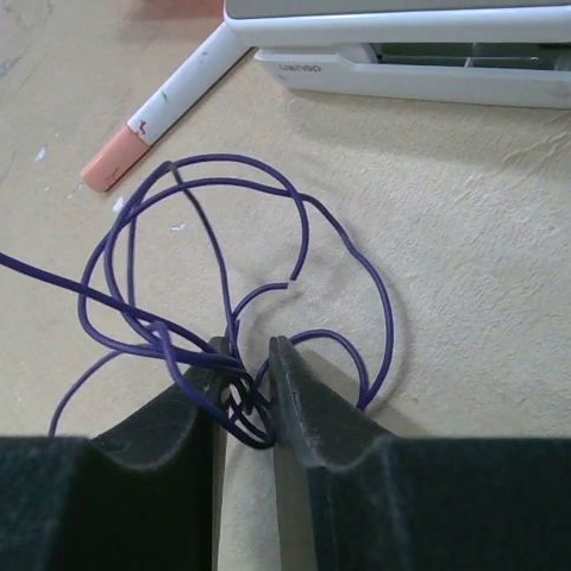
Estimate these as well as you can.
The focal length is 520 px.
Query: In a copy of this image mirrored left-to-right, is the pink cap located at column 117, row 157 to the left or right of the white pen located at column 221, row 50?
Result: right
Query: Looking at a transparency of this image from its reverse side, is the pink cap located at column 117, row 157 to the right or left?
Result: right
